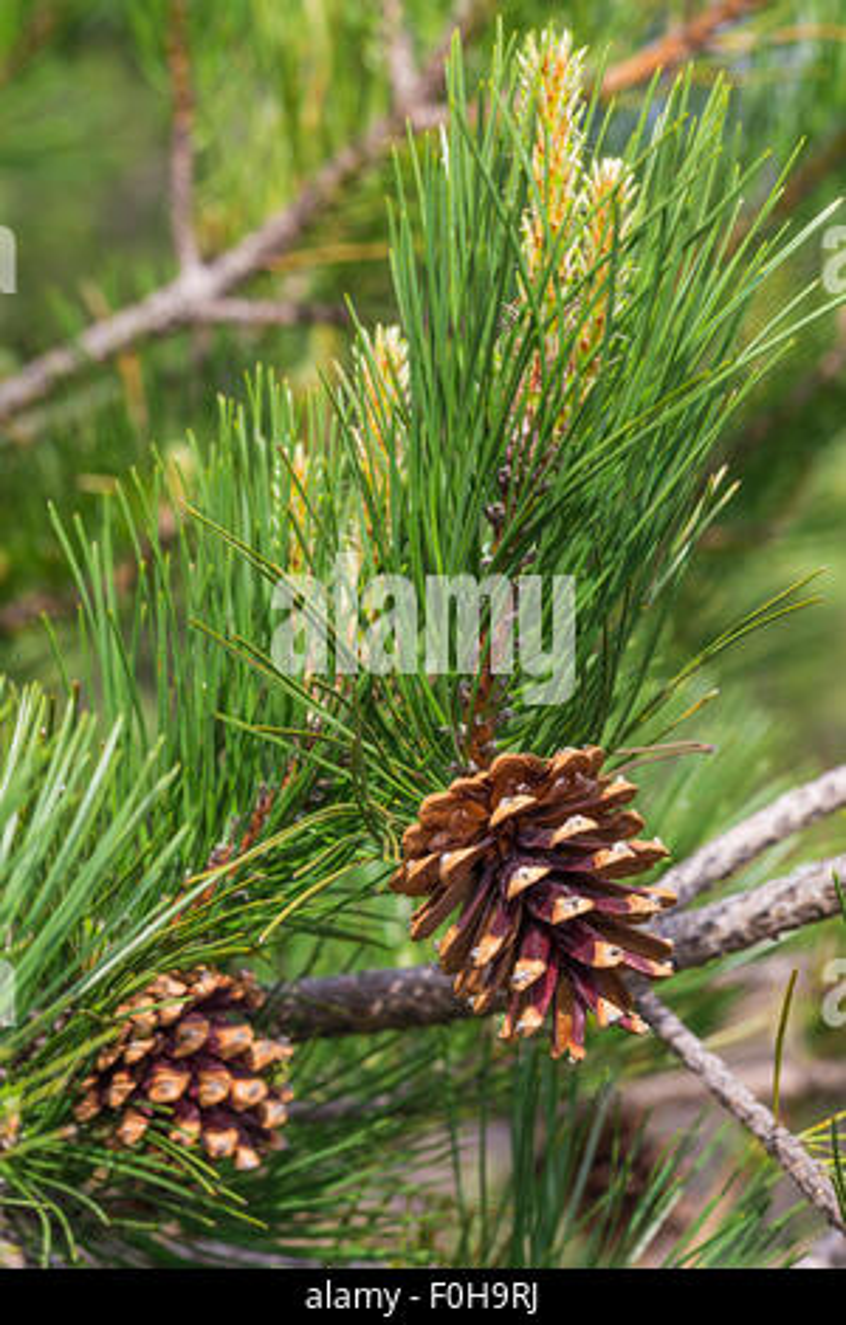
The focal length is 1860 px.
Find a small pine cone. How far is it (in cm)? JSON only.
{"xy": [540, 892], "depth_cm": 40.0}
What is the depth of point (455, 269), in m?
0.378
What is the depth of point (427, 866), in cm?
39.3
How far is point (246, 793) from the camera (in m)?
0.437
